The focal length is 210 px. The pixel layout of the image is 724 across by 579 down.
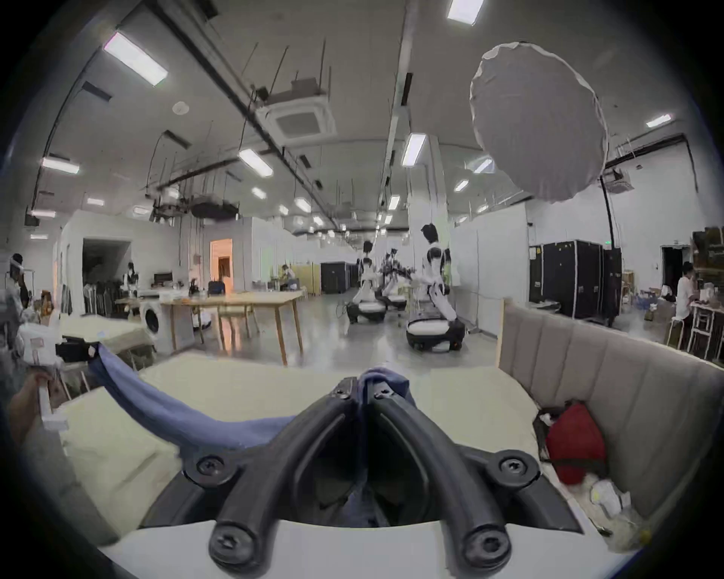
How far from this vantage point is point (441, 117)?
411.6 cm

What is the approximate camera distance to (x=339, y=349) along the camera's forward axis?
2.664 metres

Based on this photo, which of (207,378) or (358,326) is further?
(358,326)

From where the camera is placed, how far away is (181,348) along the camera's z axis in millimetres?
2125

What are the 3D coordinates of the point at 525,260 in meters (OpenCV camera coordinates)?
(1.885, -0.341, 1.987)

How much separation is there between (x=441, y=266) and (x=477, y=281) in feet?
3.589

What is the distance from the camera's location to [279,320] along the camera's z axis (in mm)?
1915

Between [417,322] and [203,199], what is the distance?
6731 mm

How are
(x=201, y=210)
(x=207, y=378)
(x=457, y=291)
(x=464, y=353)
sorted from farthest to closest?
(x=201, y=210)
(x=457, y=291)
(x=464, y=353)
(x=207, y=378)

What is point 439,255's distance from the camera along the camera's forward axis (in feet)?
7.423

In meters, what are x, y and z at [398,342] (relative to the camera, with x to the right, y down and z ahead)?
(0.503, 0.718, 2.859)

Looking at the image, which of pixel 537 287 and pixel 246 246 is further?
pixel 246 246

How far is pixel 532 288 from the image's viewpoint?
3508mm

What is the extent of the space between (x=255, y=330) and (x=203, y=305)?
1658 millimetres

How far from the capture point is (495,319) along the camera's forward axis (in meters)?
2.560

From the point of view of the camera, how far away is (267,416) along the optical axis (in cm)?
64.8

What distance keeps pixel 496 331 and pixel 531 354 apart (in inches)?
87.03

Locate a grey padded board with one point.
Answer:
(627, 391)
